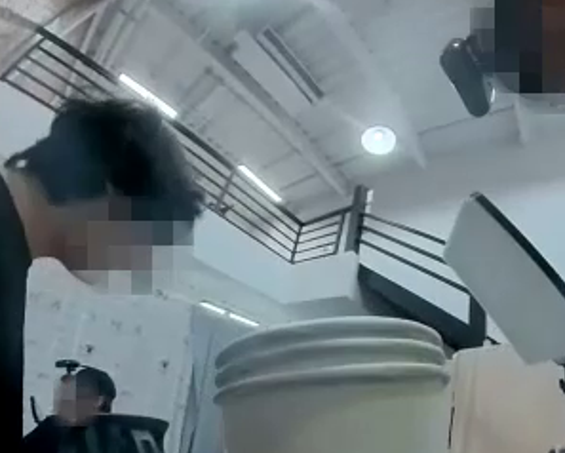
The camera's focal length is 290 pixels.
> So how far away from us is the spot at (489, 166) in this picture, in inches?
I'd say 164.0 inches.
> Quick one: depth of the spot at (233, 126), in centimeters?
Approximately 588.9 centimeters.
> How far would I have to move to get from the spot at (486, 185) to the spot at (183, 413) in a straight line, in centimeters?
Straight line: 498.2 centimeters.
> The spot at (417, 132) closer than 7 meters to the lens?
yes
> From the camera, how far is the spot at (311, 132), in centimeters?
Its depth is about 560.0 centimeters.
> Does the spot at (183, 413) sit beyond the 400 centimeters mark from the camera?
no
